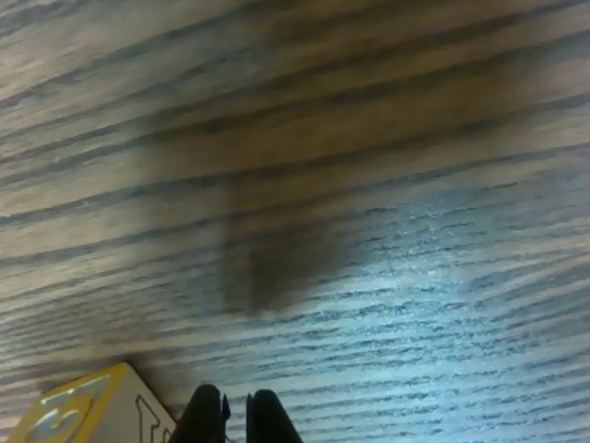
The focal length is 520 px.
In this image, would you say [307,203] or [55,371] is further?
[55,371]

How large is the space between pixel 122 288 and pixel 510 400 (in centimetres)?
8.6

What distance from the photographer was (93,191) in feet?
0.33

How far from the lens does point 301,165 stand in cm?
9.4

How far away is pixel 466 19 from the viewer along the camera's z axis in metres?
0.08

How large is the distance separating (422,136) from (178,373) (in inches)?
2.96

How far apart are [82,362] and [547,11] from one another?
0.12 meters

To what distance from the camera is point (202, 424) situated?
0.08 m

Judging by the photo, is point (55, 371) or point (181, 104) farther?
point (55, 371)

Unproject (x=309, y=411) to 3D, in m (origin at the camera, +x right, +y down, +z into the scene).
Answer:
(0.003, 0.044, 0.120)

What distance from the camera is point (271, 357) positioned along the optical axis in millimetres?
114

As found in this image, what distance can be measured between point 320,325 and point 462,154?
44mm

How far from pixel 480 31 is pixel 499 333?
0.190ft

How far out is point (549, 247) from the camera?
97 mm

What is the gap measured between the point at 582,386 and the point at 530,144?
0.05 meters

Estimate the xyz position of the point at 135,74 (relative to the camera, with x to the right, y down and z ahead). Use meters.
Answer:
(-0.028, -0.026, 0.089)

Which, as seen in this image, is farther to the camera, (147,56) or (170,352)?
(170,352)

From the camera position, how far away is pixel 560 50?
8.3 cm

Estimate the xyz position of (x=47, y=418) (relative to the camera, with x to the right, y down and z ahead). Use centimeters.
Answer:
(-5.7, 4.5, 11.3)

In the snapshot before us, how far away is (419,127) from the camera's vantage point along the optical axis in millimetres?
90

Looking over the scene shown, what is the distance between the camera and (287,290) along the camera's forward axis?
0.11m
